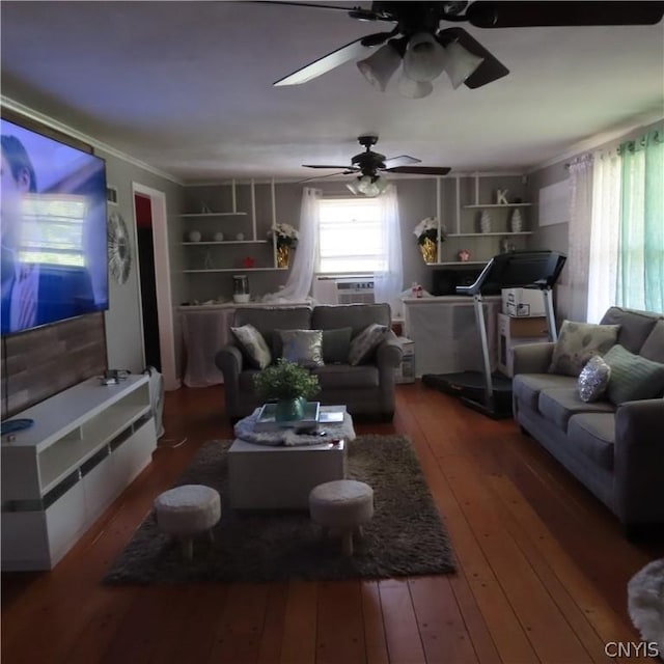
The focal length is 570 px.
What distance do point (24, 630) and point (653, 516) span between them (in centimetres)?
278

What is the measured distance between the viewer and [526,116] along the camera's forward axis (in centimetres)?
400

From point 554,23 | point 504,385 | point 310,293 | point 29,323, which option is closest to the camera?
point 554,23

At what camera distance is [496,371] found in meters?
6.40

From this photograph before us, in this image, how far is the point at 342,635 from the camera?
215 centimetres

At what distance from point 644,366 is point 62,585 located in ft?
10.6

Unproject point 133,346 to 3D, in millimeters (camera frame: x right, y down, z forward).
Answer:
(-1734, 122, 5000)

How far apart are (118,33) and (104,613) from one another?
2.34 meters

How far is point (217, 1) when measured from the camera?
2055 millimetres

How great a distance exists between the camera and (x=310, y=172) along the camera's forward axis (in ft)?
20.7

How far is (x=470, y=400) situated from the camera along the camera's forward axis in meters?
5.27

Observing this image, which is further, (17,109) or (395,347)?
(395,347)

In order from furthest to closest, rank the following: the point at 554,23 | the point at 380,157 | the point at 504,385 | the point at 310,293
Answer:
the point at 310,293 > the point at 504,385 > the point at 380,157 > the point at 554,23

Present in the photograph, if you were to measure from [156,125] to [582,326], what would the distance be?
335 cm

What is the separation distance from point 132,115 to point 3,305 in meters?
1.48

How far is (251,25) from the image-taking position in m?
2.28

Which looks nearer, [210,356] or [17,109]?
[17,109]

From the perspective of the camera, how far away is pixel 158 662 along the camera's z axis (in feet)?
6.66

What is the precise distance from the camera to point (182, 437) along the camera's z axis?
15.0 feet

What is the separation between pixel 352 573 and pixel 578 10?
7.50ft

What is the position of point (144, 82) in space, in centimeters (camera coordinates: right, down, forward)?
(-96, -128, 293)

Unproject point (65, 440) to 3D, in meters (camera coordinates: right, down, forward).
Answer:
(-1.52, 0.62, 3.28)

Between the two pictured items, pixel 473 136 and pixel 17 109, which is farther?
pixel 473 136
